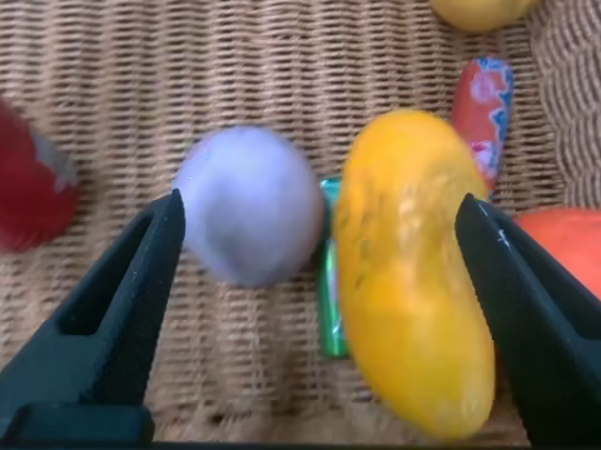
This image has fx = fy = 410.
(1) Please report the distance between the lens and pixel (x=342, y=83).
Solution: 23.2 cm
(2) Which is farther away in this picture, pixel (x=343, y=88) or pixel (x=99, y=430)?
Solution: pixel (x=343, y=88)
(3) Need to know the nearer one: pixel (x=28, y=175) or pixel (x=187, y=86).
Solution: pixel (x=28, y=175)
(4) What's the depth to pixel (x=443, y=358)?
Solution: 12.4 cm
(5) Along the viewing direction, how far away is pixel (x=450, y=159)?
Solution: 14.3 cm
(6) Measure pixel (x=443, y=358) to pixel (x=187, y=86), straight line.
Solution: 18.0 cm
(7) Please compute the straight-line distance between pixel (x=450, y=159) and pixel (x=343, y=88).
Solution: 10.5 cm
